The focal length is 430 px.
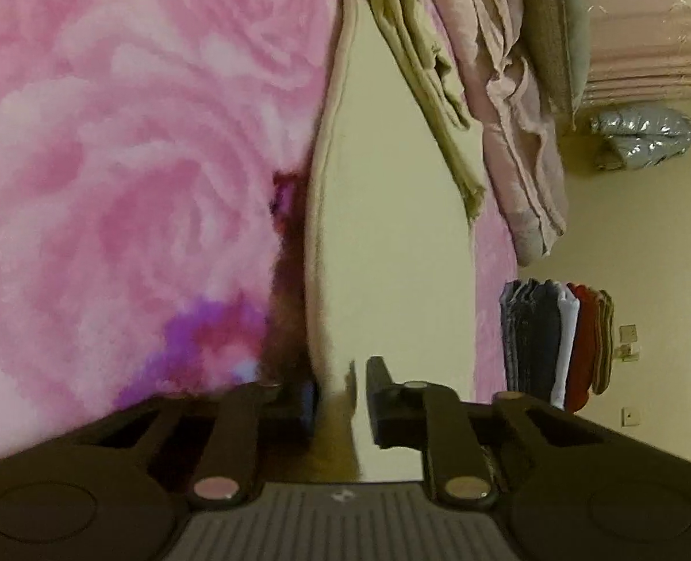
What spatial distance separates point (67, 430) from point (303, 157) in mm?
135

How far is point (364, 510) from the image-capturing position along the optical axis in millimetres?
57

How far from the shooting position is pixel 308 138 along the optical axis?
6.89 inches

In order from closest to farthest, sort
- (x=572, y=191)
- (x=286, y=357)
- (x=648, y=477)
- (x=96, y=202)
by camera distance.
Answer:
(x=648, y=477) → (x=96, y=202) → (x=286, y=357) → (x=572, y=191)

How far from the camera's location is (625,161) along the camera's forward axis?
1.829m

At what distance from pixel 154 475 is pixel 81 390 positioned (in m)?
0.025

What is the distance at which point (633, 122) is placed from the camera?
170.6 cm

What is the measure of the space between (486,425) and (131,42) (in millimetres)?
127

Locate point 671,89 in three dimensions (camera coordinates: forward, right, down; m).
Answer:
(1.630, 1.779, -1.010)

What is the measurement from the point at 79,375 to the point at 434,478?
69 mm

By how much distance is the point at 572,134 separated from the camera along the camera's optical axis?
6.891 ft

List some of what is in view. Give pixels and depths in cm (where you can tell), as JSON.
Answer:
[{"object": "pale yellow-green garment", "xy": [390, 217]}, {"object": "pink rose-patterned blanket", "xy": [80, 135], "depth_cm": 7.6}, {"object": "folded pink quilt", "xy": [501, 85], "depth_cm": 70.2}]

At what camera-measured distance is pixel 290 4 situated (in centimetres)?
17.0

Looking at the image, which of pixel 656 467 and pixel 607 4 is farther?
pixel 607 4

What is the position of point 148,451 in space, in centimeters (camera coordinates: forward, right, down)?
(6.6, -3.5, 3.1)

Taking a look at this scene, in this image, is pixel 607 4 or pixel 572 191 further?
pixel 572 191

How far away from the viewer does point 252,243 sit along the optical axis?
133 mm

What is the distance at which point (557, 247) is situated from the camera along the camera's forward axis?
1948 millimetres
